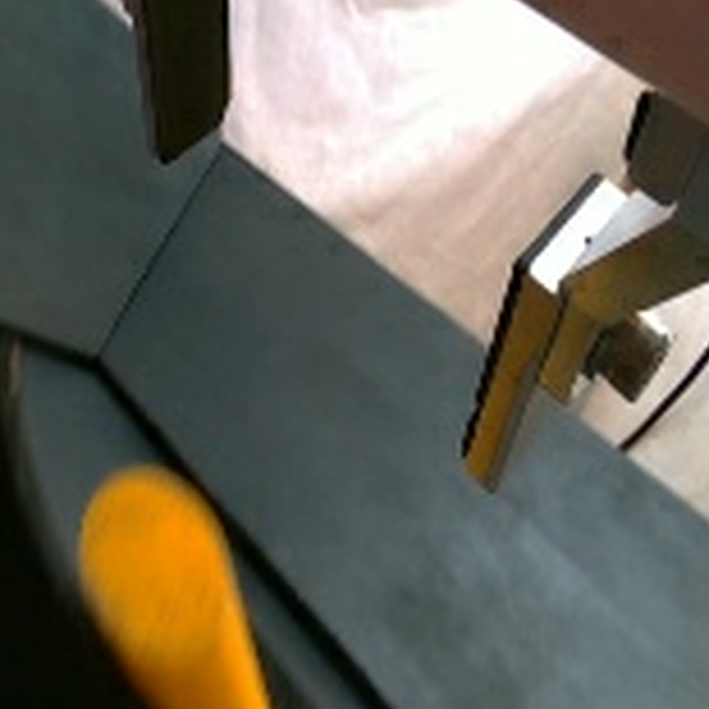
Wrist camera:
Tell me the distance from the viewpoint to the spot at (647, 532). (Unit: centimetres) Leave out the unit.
40.4

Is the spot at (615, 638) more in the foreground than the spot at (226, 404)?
yes

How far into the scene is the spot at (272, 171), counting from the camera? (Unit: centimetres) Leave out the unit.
67.7

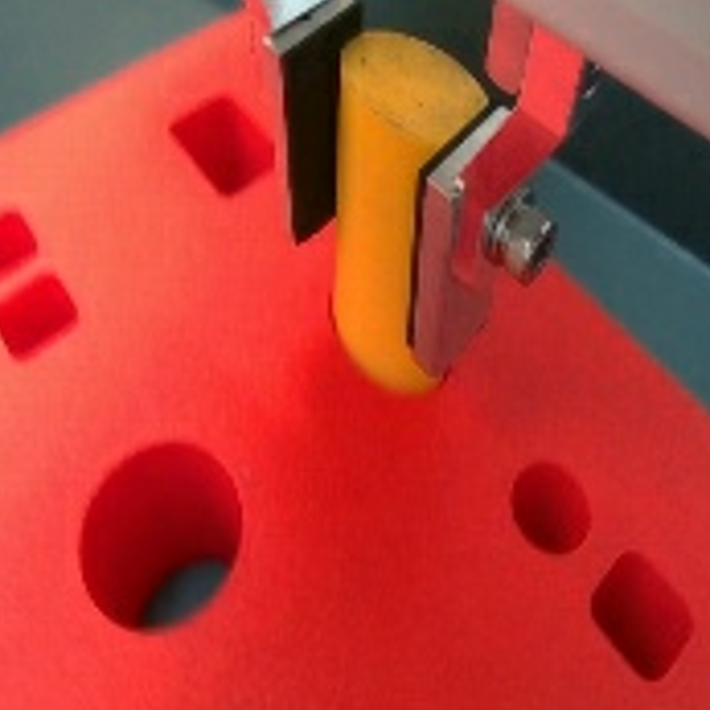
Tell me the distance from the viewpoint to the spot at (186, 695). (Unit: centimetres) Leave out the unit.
12.4

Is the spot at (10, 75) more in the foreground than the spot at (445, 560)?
no

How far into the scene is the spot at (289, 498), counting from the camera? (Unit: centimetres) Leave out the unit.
14.5

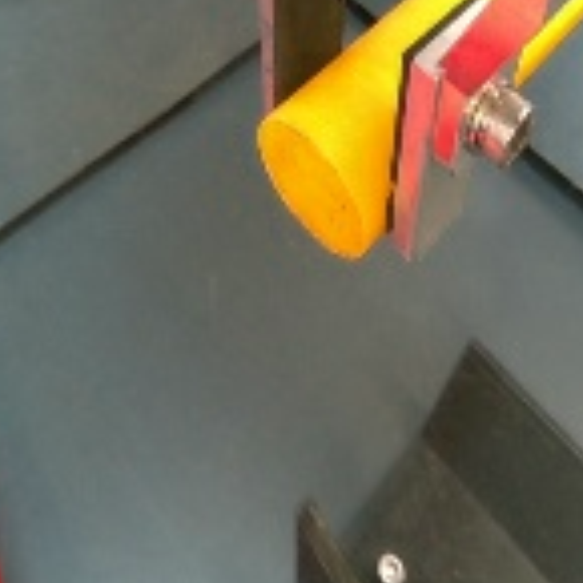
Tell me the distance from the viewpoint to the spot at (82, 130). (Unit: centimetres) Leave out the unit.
34.8

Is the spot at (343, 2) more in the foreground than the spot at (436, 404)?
yes

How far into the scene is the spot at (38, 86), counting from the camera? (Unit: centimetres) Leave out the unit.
33.5

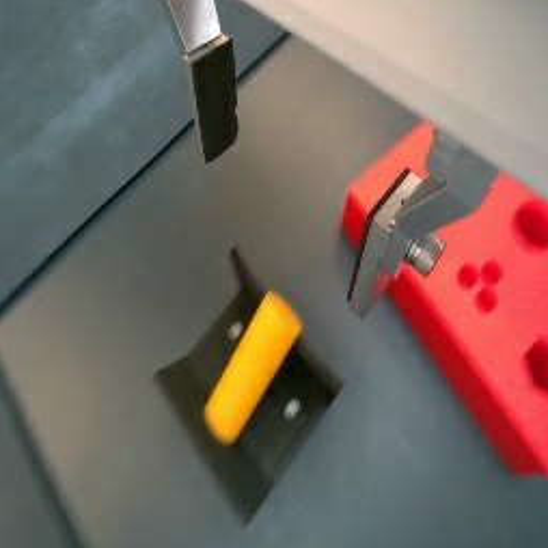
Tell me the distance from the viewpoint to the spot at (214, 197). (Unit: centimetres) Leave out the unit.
37.9

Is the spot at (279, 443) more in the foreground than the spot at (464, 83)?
no

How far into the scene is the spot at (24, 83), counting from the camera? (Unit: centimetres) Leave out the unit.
32.8

